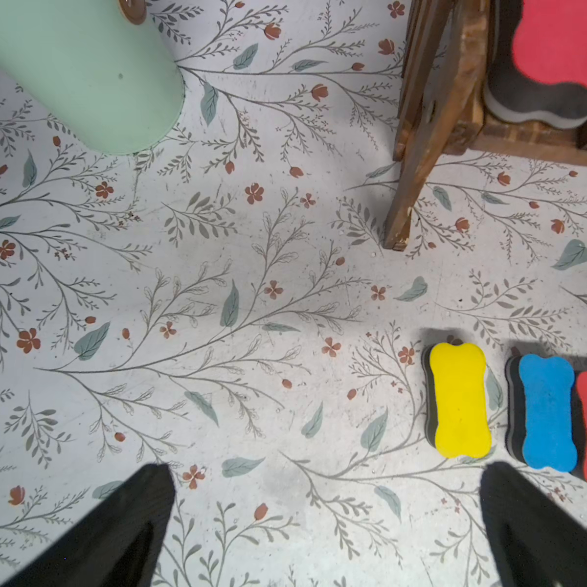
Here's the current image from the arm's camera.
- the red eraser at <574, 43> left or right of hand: right
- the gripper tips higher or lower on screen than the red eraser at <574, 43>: lower
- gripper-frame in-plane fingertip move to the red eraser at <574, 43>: right 0.077 m, then up 0.106 m
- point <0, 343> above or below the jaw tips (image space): above
